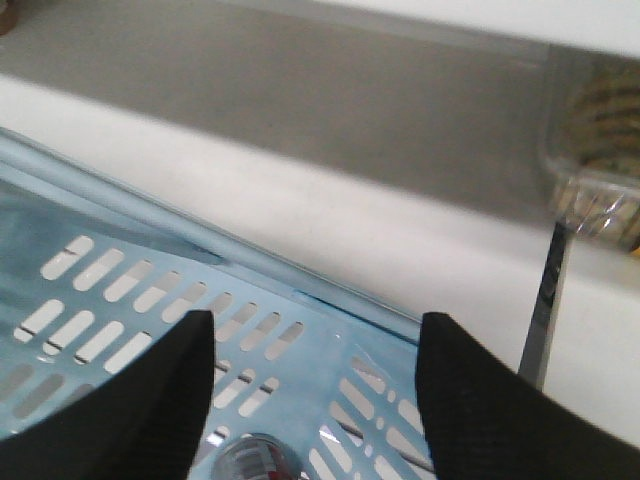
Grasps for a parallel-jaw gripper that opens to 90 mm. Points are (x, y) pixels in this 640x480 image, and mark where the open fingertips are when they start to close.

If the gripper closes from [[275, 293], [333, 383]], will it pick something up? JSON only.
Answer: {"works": false, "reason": "misses"}

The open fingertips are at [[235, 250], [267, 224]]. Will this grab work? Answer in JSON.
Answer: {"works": false, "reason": "misses"}

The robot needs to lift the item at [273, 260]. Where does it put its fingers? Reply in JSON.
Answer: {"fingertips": [[318, 318], [349, 286]]}

